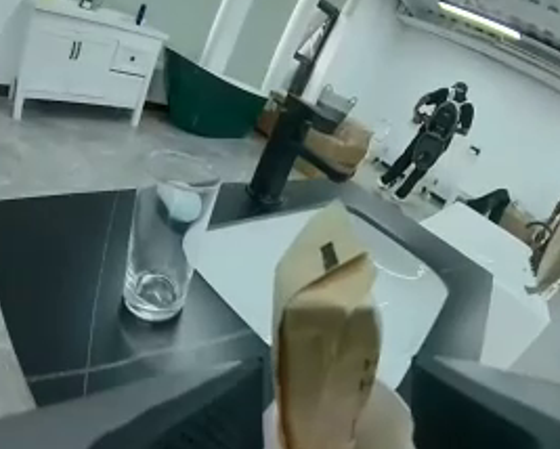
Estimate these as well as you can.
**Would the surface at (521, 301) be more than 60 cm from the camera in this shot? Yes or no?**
Yes

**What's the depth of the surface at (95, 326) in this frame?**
Roughly 24.0 cm

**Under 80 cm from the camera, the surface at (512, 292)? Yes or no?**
No

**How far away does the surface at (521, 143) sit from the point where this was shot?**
Roughly 370.7 cm

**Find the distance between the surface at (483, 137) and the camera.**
Roughly 407.5 cm

